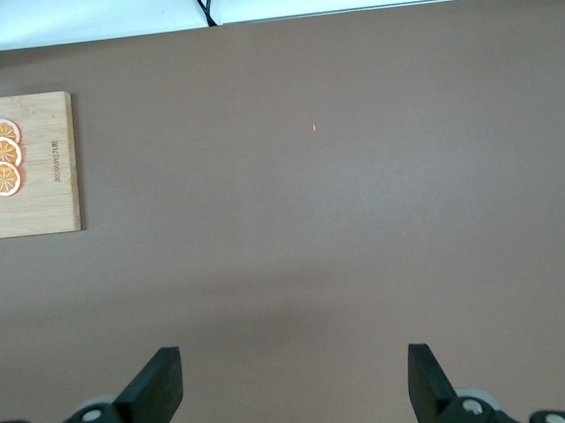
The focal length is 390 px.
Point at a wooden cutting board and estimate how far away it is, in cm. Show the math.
Location: (43, 206)
Edges: (29, 96), (40, 233)
Size in pixels = sqrt((40 - 29)^2 + (233 - 96)^2) = 137 px
Actual size: about 23.4 cm
Depth = focal length * actual size / size in pixels = 390 * 23.4 / 137 = 66.6 cm
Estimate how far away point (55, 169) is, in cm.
64.2
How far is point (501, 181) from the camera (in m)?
0.630
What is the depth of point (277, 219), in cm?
64.0
